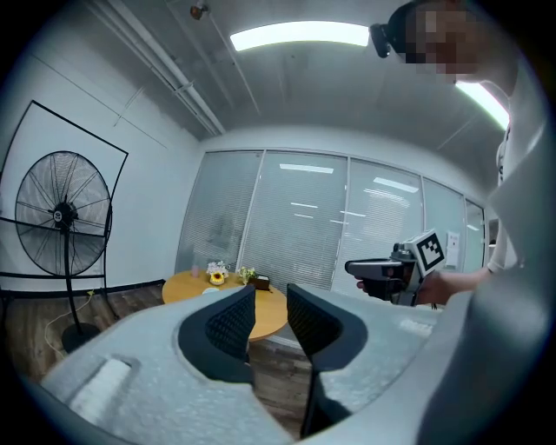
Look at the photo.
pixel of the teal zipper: No teal zipper in view
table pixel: <187, 288>
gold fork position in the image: Not visible
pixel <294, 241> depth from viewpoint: 149 cm
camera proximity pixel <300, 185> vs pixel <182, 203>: Pixel <300, 185>
